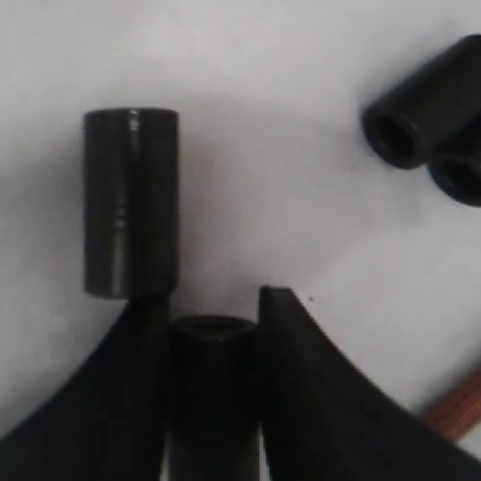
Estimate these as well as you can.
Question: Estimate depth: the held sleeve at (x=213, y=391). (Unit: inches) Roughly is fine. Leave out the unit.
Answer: 4

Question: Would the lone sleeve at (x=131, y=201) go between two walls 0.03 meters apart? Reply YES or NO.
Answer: YES

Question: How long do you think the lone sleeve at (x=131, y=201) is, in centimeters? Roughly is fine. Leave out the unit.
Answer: 3

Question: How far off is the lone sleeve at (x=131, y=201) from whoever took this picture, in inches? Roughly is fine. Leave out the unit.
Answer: 4

